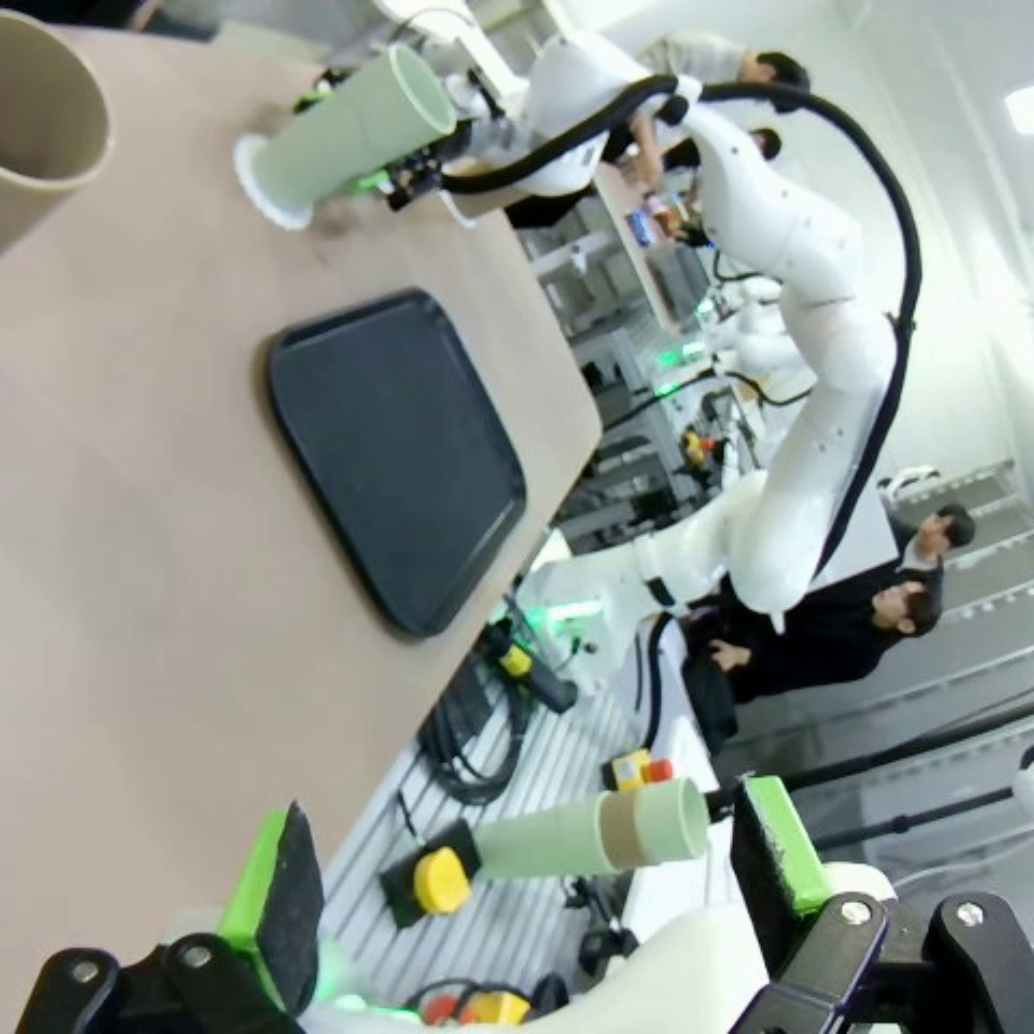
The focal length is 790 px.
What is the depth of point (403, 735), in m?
0.556
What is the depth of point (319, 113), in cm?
57.1
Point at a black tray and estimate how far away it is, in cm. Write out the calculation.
Location: (399, 440)
Opposite edges: (336, 315), (473, 589)
Span in the image = sqrt((473 - 336)**2 + (589 - 315)**2) = 306 px
True span ~ 26.5 cm
Depth = focal length * true span / span in the image = 790 * 26.5 / 306 = 68.4 cm
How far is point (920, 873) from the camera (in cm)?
279.8
